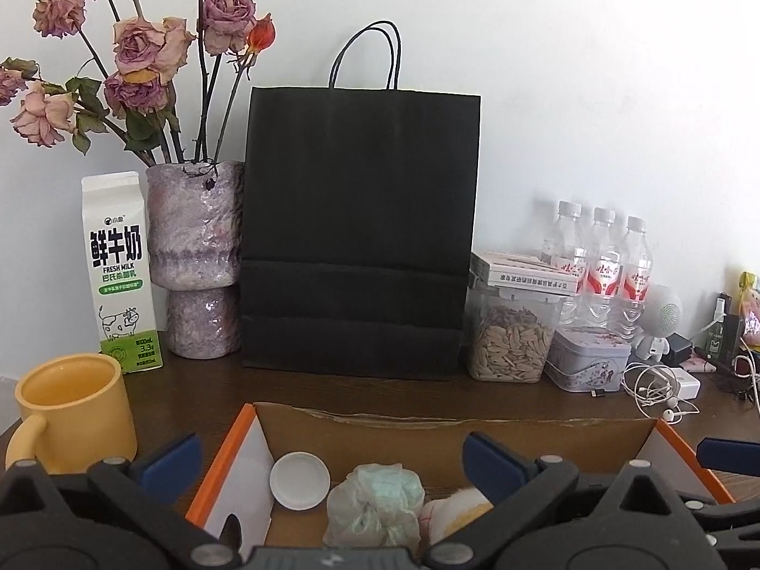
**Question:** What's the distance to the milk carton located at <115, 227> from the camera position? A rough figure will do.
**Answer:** About 386 millimetres.

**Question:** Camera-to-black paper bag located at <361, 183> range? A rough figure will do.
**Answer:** About 411 millimetres.

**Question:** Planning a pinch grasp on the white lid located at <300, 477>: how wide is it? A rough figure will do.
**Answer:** About 41 millimetres.

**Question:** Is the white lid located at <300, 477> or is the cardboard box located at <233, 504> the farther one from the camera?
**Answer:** The white lid.

